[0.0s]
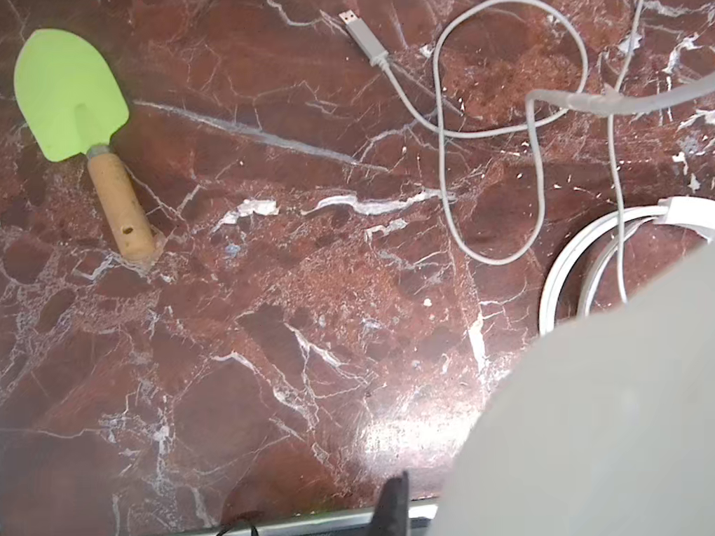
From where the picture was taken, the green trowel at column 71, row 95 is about 0.403 m away.
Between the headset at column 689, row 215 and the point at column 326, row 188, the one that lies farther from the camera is the point at column 326, row 188.
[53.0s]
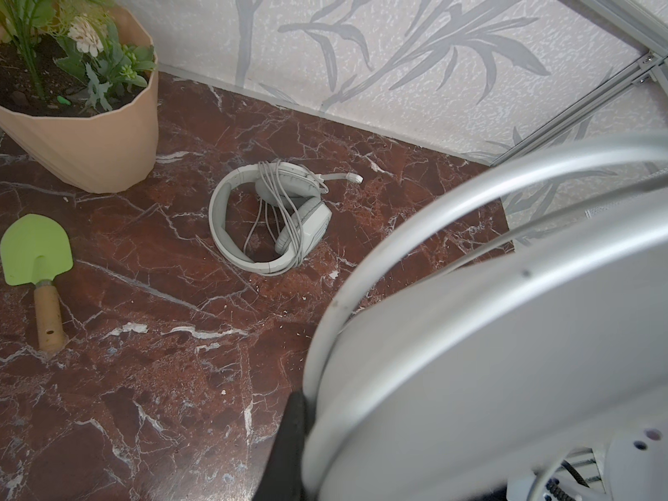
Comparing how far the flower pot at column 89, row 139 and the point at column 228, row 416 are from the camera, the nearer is the flower pot at column 89, row 139.
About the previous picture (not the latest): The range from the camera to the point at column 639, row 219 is 0.333 m.
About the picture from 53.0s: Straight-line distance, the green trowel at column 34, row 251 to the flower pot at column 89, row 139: 0.191 m.
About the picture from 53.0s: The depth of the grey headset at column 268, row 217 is 0.534 m.
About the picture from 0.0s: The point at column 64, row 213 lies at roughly 0.417 m from the camera.
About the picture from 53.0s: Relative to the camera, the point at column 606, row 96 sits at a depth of 0.706 m.
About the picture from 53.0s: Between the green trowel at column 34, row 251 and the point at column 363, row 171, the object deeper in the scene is the point at column 363, row 171.
